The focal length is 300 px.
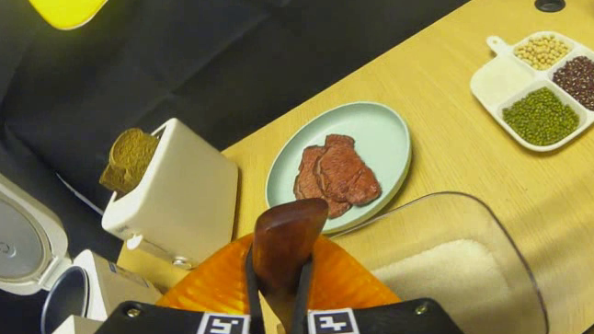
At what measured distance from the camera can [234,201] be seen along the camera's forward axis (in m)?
0.45

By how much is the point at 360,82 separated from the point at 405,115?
0.15m

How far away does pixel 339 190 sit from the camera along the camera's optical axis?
1.100 ft

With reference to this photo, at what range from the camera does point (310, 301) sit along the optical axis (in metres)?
0.09

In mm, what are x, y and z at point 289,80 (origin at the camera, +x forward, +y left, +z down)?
(553, 14, -190)

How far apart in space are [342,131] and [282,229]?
33.0 cm

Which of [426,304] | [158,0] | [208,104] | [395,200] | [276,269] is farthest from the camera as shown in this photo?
[208,104]

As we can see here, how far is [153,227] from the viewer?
320 mm

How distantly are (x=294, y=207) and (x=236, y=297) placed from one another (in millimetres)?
43

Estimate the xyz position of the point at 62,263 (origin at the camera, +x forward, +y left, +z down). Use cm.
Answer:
(30.8, 32.5, 18.5)

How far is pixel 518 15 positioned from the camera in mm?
303

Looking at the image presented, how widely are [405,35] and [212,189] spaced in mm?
461

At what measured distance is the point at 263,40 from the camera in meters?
0.49

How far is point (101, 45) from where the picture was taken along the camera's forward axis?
46.2cm

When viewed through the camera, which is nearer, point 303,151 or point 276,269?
point 276,269

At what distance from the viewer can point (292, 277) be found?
11.3 centimetres

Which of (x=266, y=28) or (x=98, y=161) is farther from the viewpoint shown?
(x=98, y=161)
